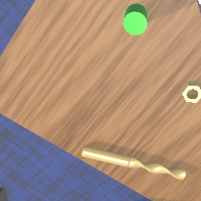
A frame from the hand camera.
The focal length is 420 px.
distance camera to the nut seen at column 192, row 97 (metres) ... 0.440
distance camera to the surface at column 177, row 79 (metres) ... 0.437
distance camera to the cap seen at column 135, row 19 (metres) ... 0.384
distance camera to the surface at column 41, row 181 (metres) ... 0.523
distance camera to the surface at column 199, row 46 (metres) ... 0.417
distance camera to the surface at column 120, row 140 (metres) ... 0.482
